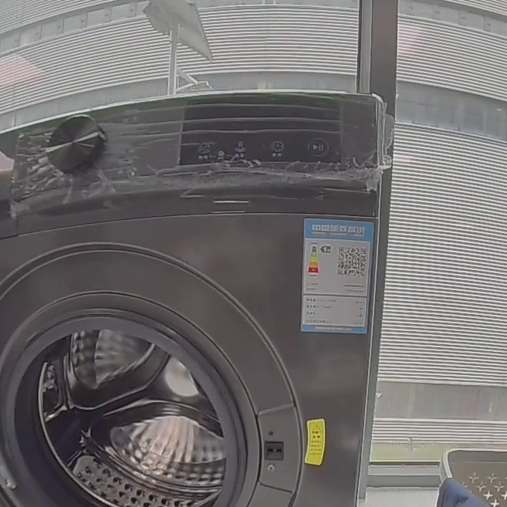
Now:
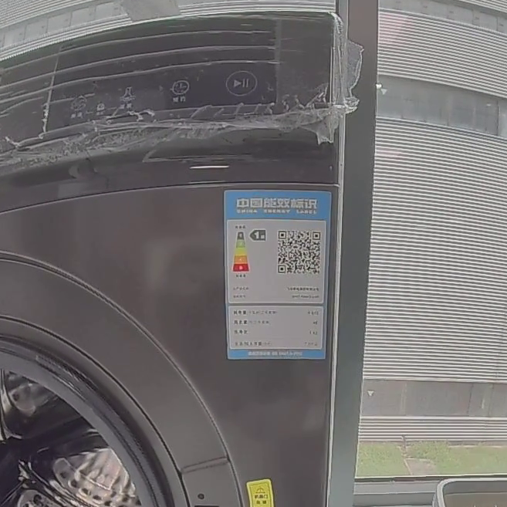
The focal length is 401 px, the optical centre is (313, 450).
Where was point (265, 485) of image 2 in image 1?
[320, 423]
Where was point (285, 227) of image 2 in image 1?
[344, 244]
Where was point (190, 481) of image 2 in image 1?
[264, 420]
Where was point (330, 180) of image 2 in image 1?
[373, 214]
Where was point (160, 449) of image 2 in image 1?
[243, 397]
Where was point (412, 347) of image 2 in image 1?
[424, 348]
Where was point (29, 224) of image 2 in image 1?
[159, 228]
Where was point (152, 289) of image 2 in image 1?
[250, 281]
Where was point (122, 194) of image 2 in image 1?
[232, 215]
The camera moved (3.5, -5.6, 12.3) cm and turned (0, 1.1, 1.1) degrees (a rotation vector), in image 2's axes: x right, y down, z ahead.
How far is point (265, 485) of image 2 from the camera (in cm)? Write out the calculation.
In image 1: (320, 423)
Lens distortion: small
Corrected for the turn = (320, 423) rotated by (0, -1.1, -1.1) degrees = (312, 423)
Disparity in y = 423 − 485 = -62 px
Pixels from centre = 423 − 450 = -27 px
Depth = (focal length × move down − pixels from centre × move ahead) ÷ disparity = (401 × (-5.6) − (-27) × 12.3) ÷ (-62) = (-2245.6 − (-332.1)) ÷ (-62) = -1913.5 ÷ (-62) = 30.9 cm
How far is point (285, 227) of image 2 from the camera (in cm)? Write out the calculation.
In image 1: (344, 244)
Lens distortion: too large to triangulate
Depth ≈ 23.1 cm
